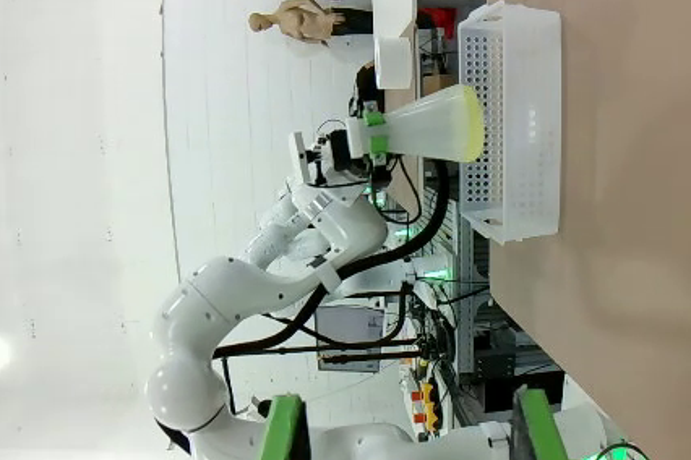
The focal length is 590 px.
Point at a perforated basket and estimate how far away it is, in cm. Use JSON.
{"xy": [510, 44], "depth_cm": 61.4}
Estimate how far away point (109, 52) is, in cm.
376.7
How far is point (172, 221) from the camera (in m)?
4.181
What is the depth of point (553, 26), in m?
0.623
